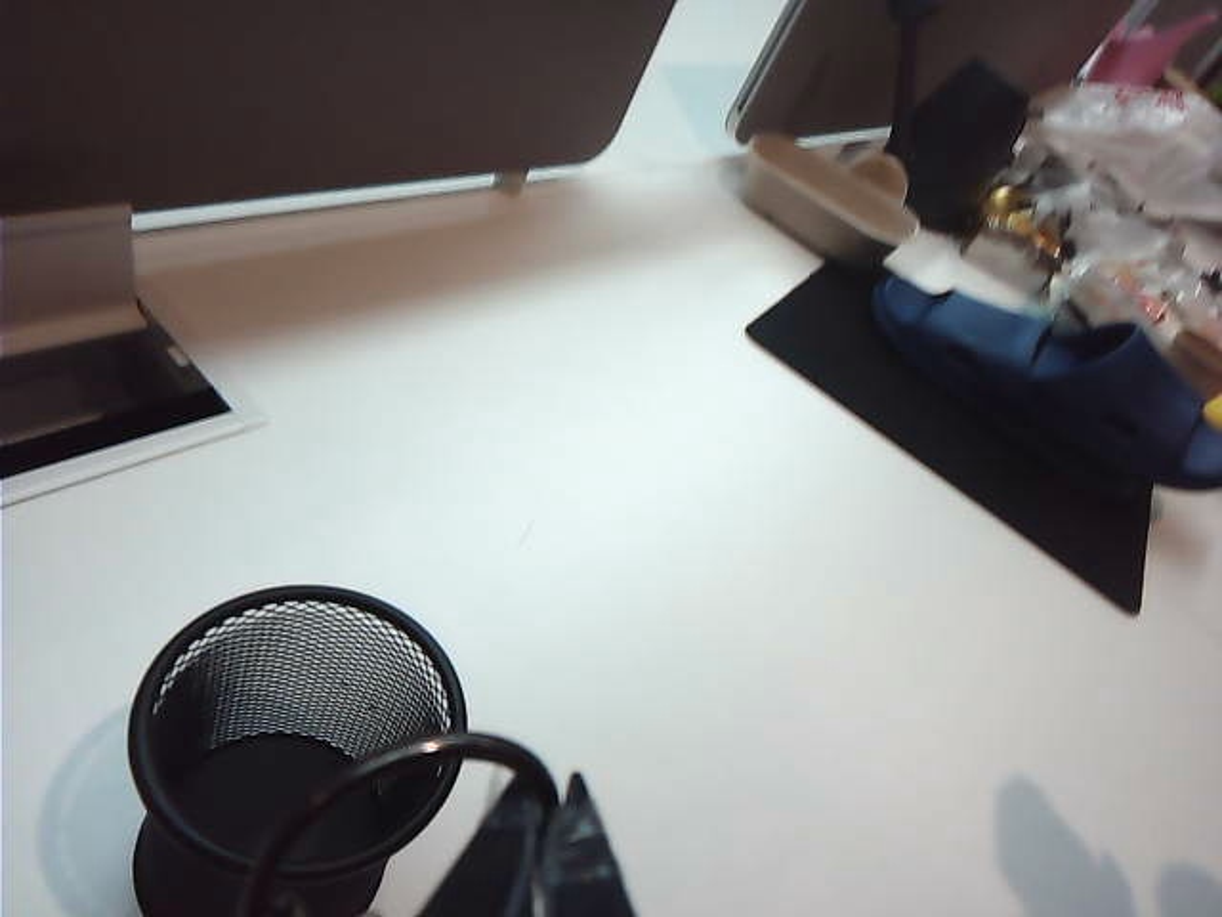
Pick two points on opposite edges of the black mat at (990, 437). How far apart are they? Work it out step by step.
True span: about 36.2 cm
Endpoints: (791, 291), (1145, 551)
Span in the image = sqrt((1145 - 791)^2 + (551 - 291)^2) = 439 px
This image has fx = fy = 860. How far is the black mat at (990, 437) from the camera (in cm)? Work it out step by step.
Depth = focal length * true span / span in the image = 860 * 36.2 / 439 = 70.9 cm
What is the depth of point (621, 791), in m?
0.381
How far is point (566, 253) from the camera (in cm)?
67.8
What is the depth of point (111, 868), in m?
0.289
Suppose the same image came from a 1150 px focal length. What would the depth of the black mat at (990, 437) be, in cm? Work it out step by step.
Depth = focal length * true span / span in the image = 1150 * 36.2 / 439 = 94.8 cm
